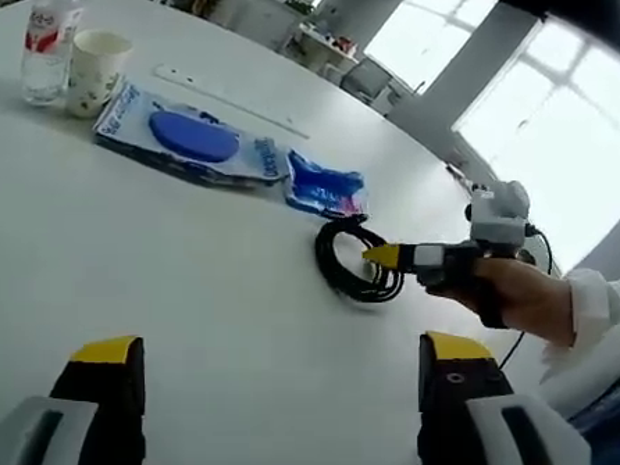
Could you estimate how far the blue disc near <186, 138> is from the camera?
About 0.279 m
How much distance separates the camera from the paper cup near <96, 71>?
About 0.184 m
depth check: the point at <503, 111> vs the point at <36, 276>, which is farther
The point at <503, 111>
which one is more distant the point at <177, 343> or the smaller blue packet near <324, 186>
The smaller blue packet near <324, 186>
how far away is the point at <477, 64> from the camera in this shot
About 2.263 m
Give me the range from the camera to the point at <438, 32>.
About 2.775 m
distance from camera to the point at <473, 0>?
About 2.321 m
